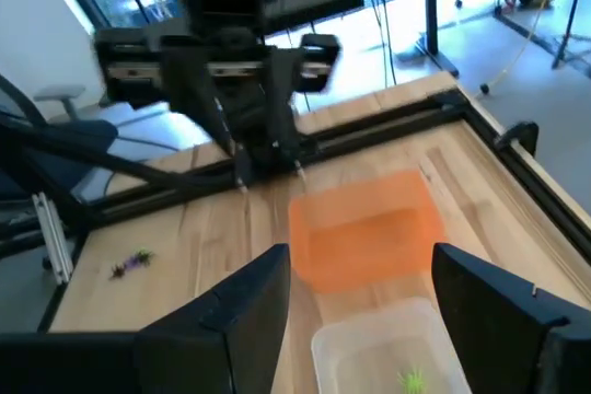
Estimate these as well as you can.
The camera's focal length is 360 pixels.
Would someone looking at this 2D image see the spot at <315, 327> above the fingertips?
No.
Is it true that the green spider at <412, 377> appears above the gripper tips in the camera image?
No.
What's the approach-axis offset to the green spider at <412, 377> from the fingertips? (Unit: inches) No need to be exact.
7in.
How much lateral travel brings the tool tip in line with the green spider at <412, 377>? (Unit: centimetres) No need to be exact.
7cm right.
